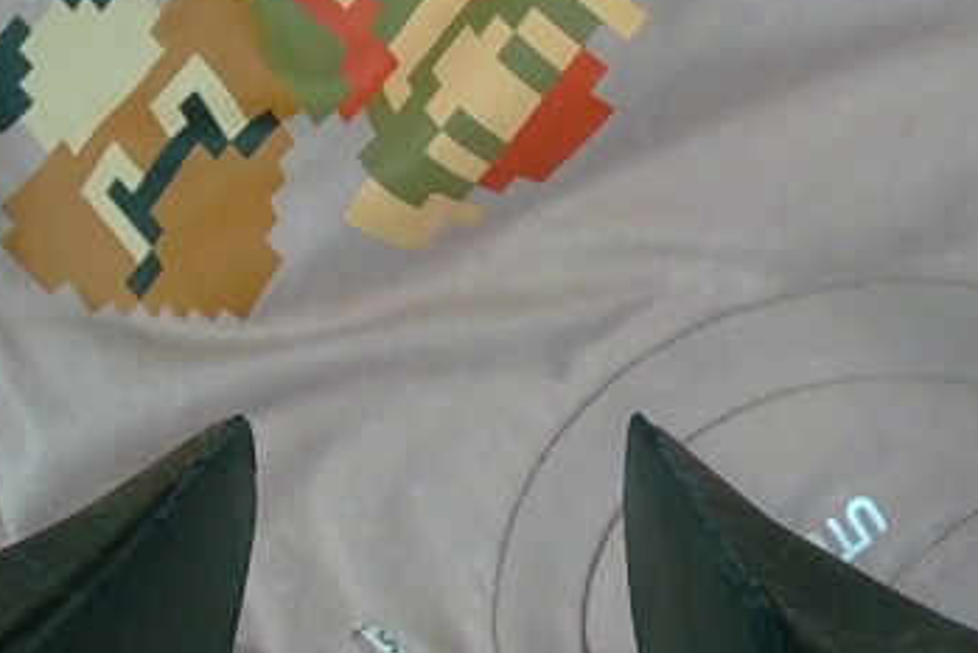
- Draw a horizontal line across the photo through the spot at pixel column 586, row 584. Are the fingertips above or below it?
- above
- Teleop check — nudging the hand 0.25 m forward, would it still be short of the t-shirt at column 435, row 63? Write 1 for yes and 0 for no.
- 0
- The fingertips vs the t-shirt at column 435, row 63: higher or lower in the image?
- lower
